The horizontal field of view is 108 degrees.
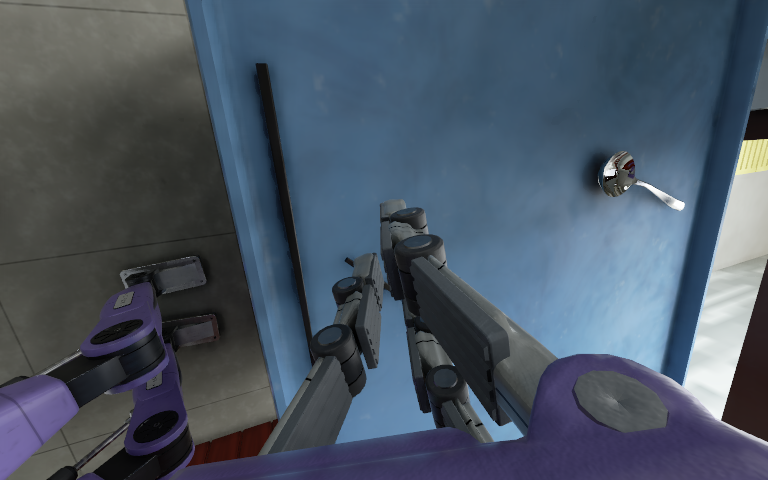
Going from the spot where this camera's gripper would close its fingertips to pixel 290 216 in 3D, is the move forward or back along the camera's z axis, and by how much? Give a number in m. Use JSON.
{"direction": "forward", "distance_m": 0.051}

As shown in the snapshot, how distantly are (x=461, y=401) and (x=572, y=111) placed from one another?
286 millimetres

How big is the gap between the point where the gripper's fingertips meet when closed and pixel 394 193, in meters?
0.099

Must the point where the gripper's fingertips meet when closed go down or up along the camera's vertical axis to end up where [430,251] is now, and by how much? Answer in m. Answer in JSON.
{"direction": "up", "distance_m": 0.018}

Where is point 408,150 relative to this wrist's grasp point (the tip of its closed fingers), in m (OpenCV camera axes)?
(0.017, -0.092, 0.075)

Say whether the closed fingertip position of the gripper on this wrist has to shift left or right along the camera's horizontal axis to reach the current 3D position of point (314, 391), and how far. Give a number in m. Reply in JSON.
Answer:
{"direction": "left", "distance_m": 0.021}

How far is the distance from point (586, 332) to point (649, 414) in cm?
40.1

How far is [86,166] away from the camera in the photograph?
76.7 cm

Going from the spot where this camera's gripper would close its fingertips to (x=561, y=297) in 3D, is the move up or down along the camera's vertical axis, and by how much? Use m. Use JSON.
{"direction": "down", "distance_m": 0.044}

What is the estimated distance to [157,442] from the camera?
1.627 feet

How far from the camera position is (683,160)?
333 millimetres

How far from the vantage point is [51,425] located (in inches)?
14.66

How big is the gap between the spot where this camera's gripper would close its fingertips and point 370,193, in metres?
0.094

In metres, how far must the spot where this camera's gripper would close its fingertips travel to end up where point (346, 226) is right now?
0.085

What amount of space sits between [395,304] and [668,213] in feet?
1.201

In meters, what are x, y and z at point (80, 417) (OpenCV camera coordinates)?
(-0.968, 0.566, 0.896)

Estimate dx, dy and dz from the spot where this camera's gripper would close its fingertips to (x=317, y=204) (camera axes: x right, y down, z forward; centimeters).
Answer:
(-5.1, -4.8, 6.2)

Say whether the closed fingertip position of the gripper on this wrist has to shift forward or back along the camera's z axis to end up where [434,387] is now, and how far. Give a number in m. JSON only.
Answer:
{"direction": "back", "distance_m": 0.046}

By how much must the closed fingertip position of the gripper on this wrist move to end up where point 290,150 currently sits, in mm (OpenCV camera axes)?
(-66, -83, 48)

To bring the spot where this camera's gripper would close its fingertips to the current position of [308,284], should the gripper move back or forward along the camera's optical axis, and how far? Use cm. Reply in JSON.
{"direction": "forward", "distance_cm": 7.3}
